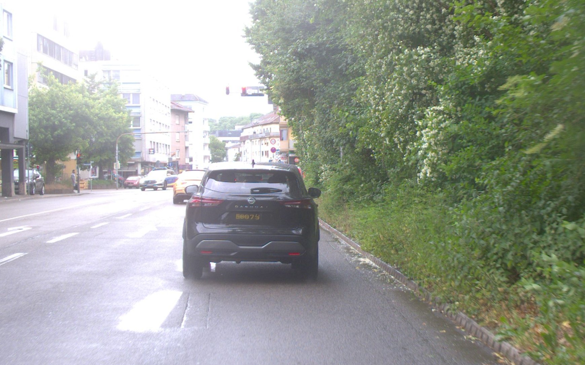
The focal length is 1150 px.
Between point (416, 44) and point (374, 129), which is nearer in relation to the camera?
point (416, 44)

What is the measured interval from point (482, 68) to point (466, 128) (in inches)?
31.5

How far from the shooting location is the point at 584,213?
10814 mm

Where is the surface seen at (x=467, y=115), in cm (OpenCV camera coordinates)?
(209, -79, 1371)

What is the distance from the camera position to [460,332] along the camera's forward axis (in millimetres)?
10841

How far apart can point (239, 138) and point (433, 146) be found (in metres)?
2.43

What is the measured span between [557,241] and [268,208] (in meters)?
4.66

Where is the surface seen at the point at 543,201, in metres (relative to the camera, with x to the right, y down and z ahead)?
(2.53, 0.19, 11.58)

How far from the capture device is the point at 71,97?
79378 mm

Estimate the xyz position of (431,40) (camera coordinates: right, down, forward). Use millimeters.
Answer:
(1914, -1938, 15806)

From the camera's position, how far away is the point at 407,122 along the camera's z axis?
1647cm

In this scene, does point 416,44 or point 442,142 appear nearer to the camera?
point 442,142

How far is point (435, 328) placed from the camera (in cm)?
1117

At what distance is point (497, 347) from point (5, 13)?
53.9 metres

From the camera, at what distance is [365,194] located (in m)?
27.9

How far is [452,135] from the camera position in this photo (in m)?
13.5

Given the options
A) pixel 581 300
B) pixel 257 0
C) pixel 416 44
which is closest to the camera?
pixel 581 300

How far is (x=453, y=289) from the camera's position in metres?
12.7

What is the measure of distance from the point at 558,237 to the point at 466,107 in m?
3.68

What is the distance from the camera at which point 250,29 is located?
51.7 metres

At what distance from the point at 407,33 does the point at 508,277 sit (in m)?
5.58

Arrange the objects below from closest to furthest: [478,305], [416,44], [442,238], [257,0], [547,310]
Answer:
[547,310], [478,305], [442,238], [416,44], [257,0]

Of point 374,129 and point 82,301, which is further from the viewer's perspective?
point 374,129
